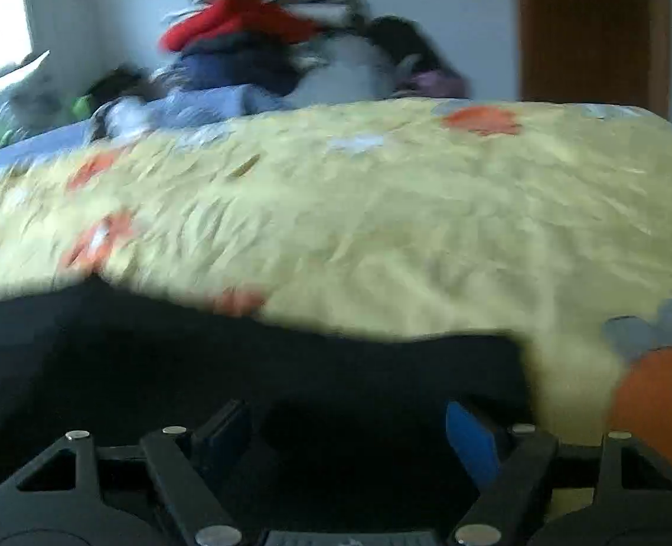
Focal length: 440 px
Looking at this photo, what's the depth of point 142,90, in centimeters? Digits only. 259.4
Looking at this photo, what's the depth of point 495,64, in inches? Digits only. 82.3
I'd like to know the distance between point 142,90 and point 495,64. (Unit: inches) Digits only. 87.1
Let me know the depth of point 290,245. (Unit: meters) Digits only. 0.303
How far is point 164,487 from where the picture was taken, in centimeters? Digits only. 6.8
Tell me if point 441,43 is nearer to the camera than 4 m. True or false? True
